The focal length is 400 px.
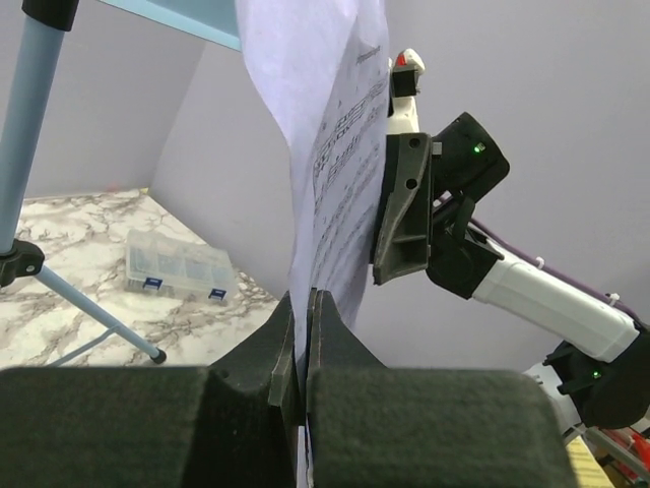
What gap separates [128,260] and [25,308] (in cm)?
16.7

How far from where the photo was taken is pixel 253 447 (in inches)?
2.12

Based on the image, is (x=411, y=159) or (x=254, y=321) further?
(x=254, y=321)

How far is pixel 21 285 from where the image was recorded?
1.904 ft

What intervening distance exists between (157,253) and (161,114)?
0.352 meters

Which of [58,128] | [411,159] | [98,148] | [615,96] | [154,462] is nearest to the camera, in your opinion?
[154,462]

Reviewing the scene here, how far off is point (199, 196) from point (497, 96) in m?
0.677

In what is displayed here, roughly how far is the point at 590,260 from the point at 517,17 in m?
0.415

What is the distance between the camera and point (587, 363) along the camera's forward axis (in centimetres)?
44.5

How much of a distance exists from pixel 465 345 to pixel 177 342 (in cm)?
54.5

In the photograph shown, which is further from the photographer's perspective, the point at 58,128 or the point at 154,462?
the point at 58,128

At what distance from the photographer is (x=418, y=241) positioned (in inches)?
11.54

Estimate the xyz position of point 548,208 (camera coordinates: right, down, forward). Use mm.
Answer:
(375, -68, 672)

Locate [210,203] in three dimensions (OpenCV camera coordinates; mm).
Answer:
(-282, -108, 952)

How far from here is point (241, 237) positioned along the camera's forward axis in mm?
939

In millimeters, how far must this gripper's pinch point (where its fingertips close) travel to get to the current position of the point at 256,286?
767

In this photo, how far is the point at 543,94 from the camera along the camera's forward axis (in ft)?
2.092

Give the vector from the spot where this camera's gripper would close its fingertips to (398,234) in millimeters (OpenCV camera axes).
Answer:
(55, -29, 128)

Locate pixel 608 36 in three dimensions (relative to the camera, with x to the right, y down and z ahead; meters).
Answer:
(0.421, -0.319, 0.591)

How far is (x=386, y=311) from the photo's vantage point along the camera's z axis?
843mm

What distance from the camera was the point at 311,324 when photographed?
0.107 m

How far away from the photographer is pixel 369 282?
84.0cm

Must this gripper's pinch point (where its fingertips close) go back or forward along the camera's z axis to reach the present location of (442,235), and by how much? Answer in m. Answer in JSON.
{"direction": "forward", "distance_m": 0.225}

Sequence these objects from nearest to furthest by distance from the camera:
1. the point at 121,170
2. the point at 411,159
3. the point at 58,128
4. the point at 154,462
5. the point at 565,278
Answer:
the point at 154,462 < the point at 411,159 < the point at 565,278 < the point at 58,128 < the point at 121,170

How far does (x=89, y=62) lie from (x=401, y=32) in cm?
54.6

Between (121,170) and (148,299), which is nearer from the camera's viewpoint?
(148,299)

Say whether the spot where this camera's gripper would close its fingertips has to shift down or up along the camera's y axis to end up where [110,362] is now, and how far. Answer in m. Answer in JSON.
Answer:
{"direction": "down", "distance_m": 0.140}
